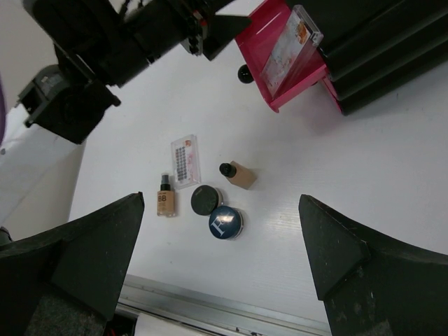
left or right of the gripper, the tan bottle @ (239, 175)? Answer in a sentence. From the hand's current position, the tan bottle @ (239, 175) is to the right.
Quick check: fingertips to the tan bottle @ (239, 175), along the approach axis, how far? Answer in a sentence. Measured along the approach axis, the fingertips are short of the tan bottle @ (239, 175) by 22.2 centimeters.
